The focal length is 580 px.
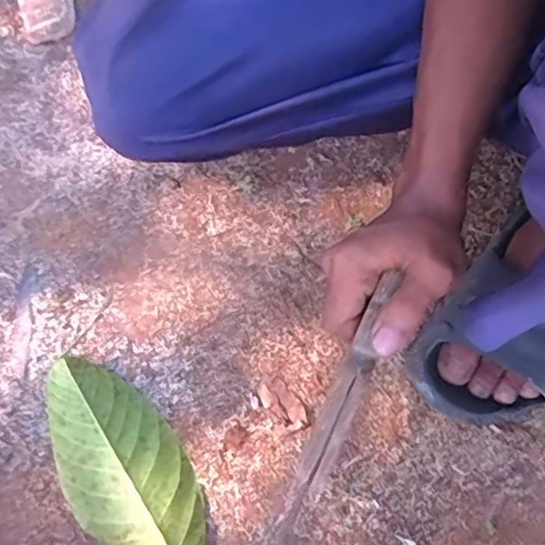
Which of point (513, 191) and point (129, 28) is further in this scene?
point (513, 191)

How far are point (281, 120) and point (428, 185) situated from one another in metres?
0.138

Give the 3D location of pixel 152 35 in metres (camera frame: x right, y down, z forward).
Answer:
(-0.091, -0.181, 0.430)

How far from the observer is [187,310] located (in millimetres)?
519

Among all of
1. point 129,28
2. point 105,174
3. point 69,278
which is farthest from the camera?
point 105,174

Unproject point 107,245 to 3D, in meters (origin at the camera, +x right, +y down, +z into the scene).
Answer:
(-0.153, -0.026, 0.541)

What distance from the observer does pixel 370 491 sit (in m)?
0.461

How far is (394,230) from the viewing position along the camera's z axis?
1.178ft

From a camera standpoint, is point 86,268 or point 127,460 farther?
point 86,268

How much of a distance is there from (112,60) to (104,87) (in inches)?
0.87

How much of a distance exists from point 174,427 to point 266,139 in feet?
0.802

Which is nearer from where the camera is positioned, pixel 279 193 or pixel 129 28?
pixel 129 28

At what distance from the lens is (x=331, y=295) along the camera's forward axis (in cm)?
35.6

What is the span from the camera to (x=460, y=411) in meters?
0.466

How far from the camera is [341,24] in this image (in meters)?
0.424

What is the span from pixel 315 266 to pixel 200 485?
0.214m

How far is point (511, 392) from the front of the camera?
1.576ft

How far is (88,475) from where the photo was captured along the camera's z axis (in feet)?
1.454

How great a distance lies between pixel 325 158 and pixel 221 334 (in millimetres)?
222

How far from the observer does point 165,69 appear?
432mm

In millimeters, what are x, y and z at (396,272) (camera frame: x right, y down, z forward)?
(76, -1, 356)

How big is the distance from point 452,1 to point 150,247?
32.8cm

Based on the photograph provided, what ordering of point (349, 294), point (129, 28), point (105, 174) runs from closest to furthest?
point (349, 294) < point (129, 28) < point (105, 174)
